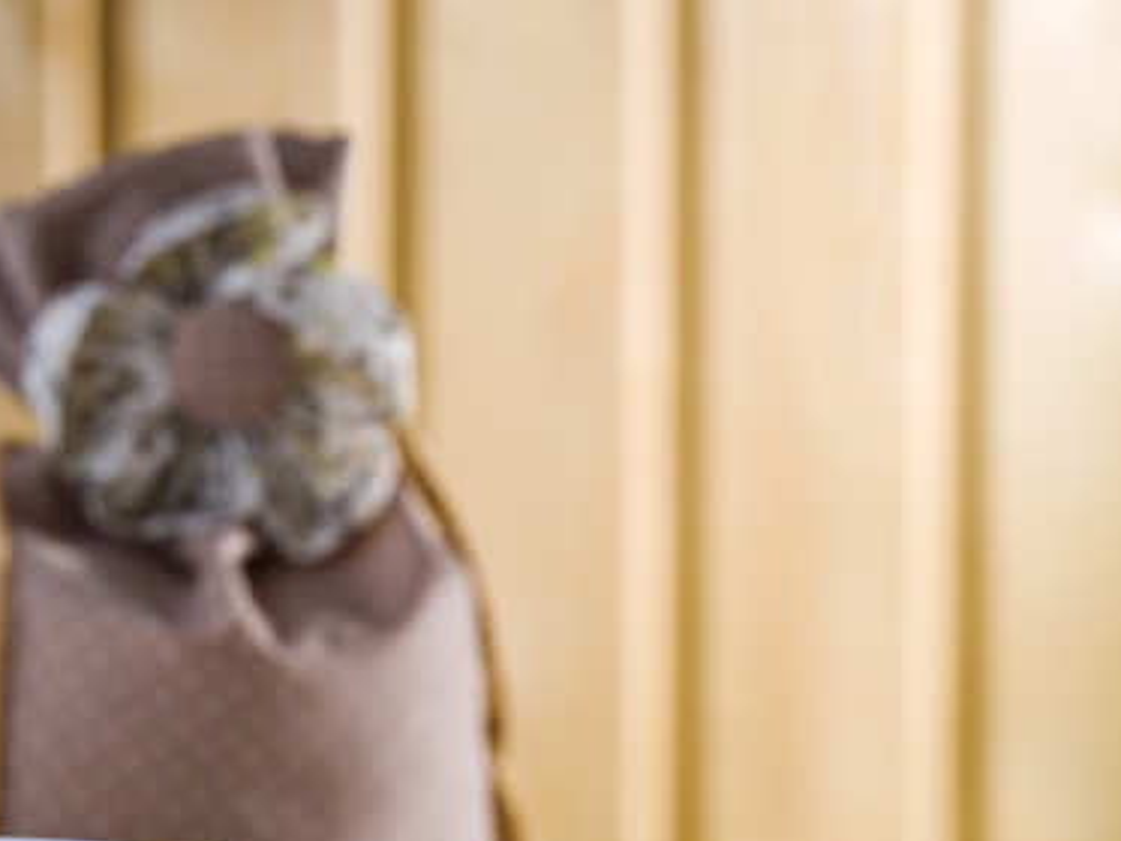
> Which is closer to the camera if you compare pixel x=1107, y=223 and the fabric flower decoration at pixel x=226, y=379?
the fabric flower decoration at pixel x=226, y=379
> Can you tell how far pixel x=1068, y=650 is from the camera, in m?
~1.012 meters
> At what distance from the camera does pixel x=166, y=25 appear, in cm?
~97.1 centimeters
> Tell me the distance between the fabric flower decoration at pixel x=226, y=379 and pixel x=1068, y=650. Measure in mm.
~319 millimeters
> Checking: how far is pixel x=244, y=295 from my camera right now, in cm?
~76.7 centimeters
